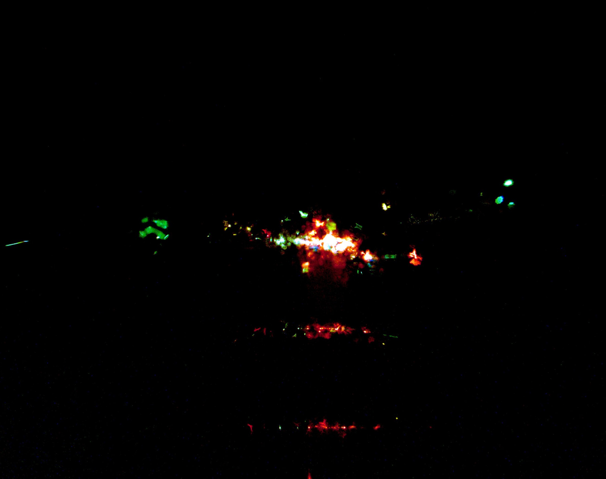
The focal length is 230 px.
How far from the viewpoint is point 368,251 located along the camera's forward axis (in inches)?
270

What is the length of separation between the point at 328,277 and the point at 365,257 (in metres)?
2.41

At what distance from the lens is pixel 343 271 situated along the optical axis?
10522 mm

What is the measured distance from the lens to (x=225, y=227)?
66.4 meters

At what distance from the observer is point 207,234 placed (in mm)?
51828

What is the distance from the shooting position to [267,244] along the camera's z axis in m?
43.0

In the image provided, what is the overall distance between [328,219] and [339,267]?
62.2 meters

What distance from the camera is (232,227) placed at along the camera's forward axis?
235ft

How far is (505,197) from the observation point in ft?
44.0

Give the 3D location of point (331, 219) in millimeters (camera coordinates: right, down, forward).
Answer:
(7754, -5815, 73203)

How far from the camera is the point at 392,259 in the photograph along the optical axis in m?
6.77

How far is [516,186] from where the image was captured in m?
12.9

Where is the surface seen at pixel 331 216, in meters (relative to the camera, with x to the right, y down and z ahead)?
(7.68, -6.94, 73.13)

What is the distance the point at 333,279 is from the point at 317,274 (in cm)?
109

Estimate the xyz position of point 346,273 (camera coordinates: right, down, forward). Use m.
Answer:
(1.70, 1.51, 9.91)
